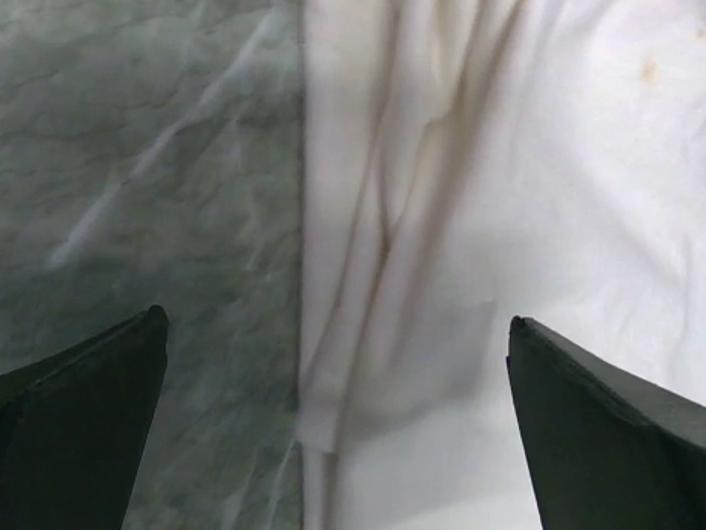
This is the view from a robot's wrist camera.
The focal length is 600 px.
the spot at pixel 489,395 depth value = 17.5 centimetres.
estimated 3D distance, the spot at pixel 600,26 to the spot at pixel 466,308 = 9.1 centimetres.
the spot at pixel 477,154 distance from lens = 15.8 centimetres.
